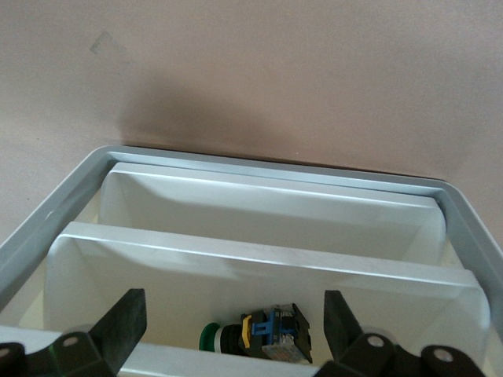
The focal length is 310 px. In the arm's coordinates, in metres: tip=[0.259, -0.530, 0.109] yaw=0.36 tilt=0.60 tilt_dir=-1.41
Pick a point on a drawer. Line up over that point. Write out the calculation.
Drawer: pixel (259, 259)
Going straight down, the gripper lands at: (242, 268)
Gap right in the image ≈ 0.011 m
Gap up in the image ≈ 0.011 m
Image right, in the arm's axes = (cos(yaw), sin(yaw)) = (cos(0.36), sin(0.36)) = (0.936, 0.352)
Image up, in the arm's axes = (-sin(yaw), cos(yaw)) = (-0.352, 0.936)
Move = gap right × image right + gap up × image up = 0.011 × (0.936, 0.352) + 0.011 × (-0.352, 0.936) = (0.006, 0.014) m
Goal = tip + move = (0.259, -0.530) + (0.006, 0.014) = (0.265, -0.516) m
Distance to move = √(0.006² + 0.014²) = 0.015 m
Lined up before moving (within 0.02 m)? 0.015 < 0.02, so yes
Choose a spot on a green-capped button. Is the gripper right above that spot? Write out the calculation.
Green-capped button: pixel (262, 333)
Going straight down, the gripper lands at: (242, 268)
Gap right in the image ≈ 0.014 m
Gap up in the image ≈ -0.056 m
Image right, in the arm's axes = (cos(yaw), sin(yaw)) = (cos(0.36), sin(0.36)) = (0.936, 0.352)
Image up, in the arm's axes = (-sin(yaw), cos(yaw)) = (-0.352, 0.936)
Move = gap right × image right + gap up × image up = 0.014 × (0.936, 0.352) + (-0.056) × (-0.352, 0.936) = (0.033, -0.047) m
Goal = tip + move = (0.259, -0.530) + (0.033, -0.047) = (0.292, -0.577) m
Distance to move = √(0.033² + (-0.047)²) = 0.057 m
Lined up (within 0.02 m)? 0.057 ≥ 0.02, so no
